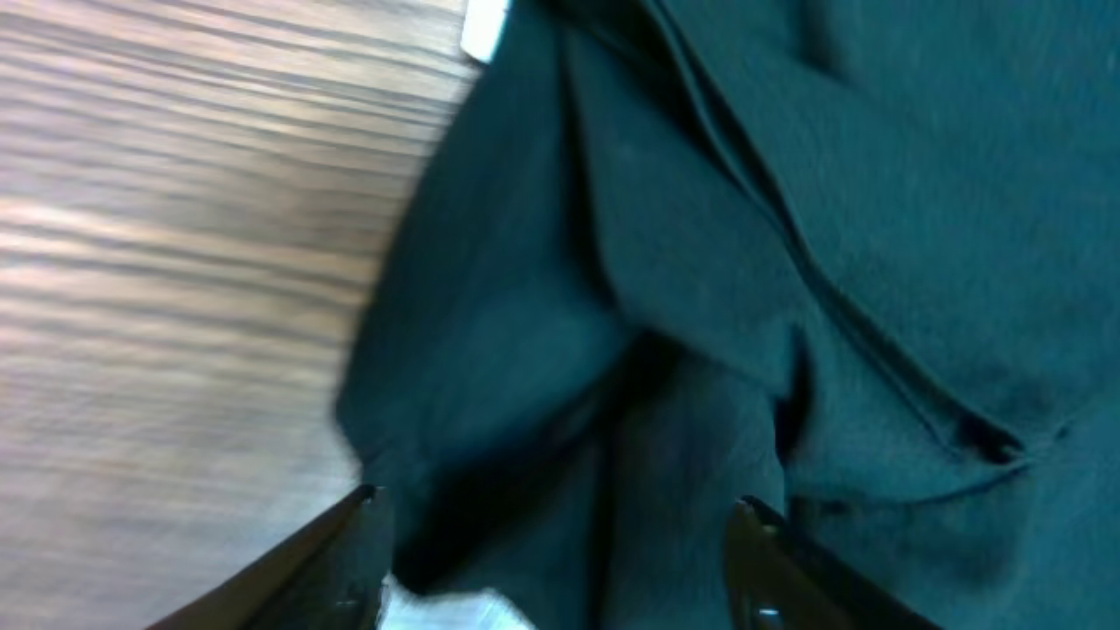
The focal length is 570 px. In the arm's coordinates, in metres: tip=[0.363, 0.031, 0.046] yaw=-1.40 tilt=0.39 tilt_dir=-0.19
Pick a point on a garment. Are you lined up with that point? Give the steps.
Garment: at (753, 282)
Where the gripper would land: (529, 430)
Offset right in the image ≈ 0.054 m
Offset up in the image ≈ 0.037 m
Image right, in the arm's axes = (cos(yaw), sin(yaw)) = (cos(-1.40), sin(-1.40)) = (0.170, -0.985)
Image up, in the arm's axes = (-sin(yaw), cos(yaw)) = (0.985, 0.170)
Move = offset right · image right + offset up · image up = 0.054 · (0.170, -0.985) + 0.037 · (0.985, 0.170) = (0.046, -0.047) m
Target = tip + move = (0.363, 0.031) + (0.046, -0.047) = (0.409, -0.016) m
Distance to move = √(0.046² + (-0.047)²) = 0.066 m
Lined up (within 0.02 m)? 0.066 ≥ 0.02, so no
